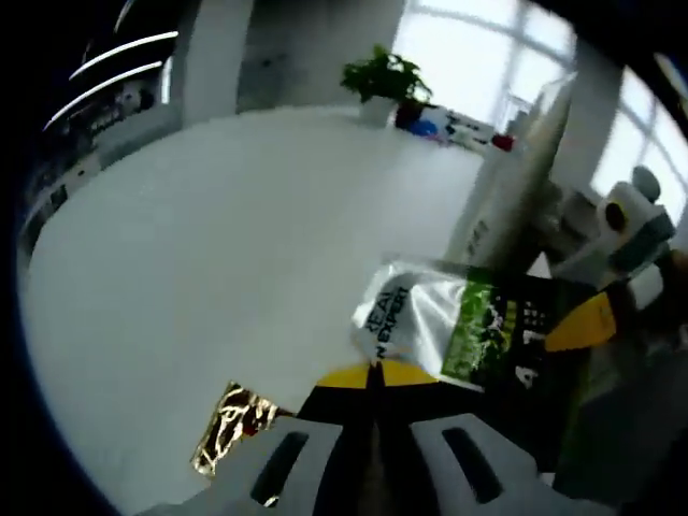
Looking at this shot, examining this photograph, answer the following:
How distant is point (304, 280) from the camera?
170 millimetres

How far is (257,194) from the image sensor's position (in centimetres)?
25.1

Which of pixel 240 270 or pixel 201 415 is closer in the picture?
pixel 201 415

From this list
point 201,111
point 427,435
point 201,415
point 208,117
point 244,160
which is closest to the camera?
point 427,435

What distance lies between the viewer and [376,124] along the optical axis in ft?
2.615

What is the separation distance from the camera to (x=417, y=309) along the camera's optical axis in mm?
145

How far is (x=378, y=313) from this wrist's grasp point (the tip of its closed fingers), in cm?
3.2

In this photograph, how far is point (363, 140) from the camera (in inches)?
20.92

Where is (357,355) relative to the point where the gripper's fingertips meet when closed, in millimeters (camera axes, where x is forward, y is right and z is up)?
(9, -3, -5)

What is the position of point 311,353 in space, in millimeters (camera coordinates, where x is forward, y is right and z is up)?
(129, -34, -53)

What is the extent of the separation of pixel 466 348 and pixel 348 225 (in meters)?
0.163

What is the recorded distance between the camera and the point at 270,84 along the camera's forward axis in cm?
197.5

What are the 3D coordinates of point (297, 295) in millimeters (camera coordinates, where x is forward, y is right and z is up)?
(159, -50, -22)

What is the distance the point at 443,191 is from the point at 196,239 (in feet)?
1.175

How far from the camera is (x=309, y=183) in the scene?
290mm

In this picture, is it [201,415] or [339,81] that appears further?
[339,81]

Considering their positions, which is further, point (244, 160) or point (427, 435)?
point (244, 160)

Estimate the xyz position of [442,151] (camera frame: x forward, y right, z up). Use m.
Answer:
(0.638, 0.242, 0.365)

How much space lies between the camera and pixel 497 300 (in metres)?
0.136

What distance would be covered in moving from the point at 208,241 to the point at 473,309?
231 millimetres

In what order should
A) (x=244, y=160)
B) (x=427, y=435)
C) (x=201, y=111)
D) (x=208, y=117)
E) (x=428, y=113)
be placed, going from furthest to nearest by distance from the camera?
(x=208, y=117), (x=201, y=111), (x=428, y=113), (x=244, y=160), (x=427, y=435)

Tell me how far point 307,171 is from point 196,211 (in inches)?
6.89

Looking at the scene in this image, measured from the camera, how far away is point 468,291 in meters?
0.146

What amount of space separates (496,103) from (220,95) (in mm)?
2809

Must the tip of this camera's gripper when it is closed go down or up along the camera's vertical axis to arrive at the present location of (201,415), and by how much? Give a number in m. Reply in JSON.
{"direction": "down", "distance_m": 0.035}

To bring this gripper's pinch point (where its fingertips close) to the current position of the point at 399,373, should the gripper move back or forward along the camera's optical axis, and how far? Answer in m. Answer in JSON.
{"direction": "back", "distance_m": 0.035}

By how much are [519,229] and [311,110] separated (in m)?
1.169
